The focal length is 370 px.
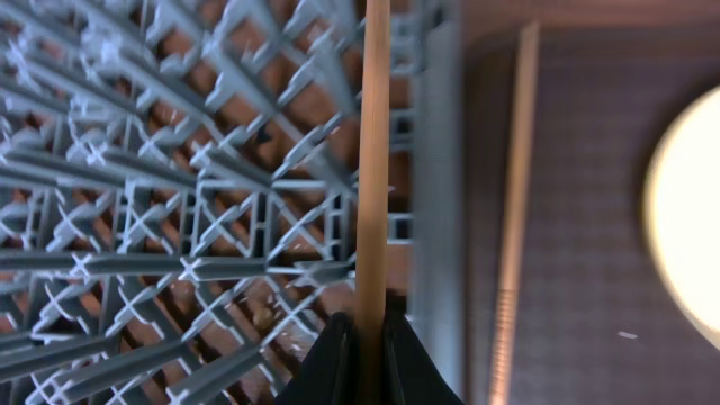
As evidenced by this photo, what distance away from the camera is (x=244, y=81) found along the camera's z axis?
0.677 feet

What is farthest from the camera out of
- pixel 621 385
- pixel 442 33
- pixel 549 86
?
pixel 549 86

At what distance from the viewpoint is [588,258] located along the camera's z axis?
0.22m

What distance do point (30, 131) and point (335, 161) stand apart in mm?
246

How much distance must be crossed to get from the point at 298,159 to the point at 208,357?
142 mm

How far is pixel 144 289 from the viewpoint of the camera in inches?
9.40

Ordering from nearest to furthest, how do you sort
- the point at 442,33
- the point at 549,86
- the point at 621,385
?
1. the point at 442,33
2. the point at 621,385
3. the point at 549,86

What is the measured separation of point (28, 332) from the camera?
0.782 ft

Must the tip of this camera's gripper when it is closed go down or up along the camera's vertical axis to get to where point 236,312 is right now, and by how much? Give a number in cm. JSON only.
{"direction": "down", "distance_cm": 3.7}

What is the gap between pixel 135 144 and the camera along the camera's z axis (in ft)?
0.84

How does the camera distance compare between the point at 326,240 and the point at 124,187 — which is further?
the point at 124,187

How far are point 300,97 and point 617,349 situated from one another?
0.25 metres

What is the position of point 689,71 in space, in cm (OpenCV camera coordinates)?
(20.6, -8.3, 22.8)

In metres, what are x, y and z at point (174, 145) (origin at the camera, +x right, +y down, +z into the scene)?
(-0.131, -0.040, 0.254)

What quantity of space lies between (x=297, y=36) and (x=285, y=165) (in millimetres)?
96

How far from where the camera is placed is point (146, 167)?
0.715ft

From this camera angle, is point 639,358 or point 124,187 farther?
point 124,187

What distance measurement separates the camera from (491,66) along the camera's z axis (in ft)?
0.80

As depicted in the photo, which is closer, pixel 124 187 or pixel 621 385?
pixel 621 385

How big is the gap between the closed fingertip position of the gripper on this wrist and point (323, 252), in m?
0.13

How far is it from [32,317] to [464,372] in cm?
28.6

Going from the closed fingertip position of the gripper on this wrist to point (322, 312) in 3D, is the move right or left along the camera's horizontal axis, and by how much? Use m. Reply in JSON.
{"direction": "left", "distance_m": 0.024}

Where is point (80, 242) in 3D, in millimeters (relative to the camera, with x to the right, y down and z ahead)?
(-195, 27, 249)

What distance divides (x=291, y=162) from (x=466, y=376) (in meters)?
0.17

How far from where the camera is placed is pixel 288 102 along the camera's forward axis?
0.821 ft

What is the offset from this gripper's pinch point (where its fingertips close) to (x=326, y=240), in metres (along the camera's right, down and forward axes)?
(-0.021, -0.011, 0.131)

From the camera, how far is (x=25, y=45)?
278mm
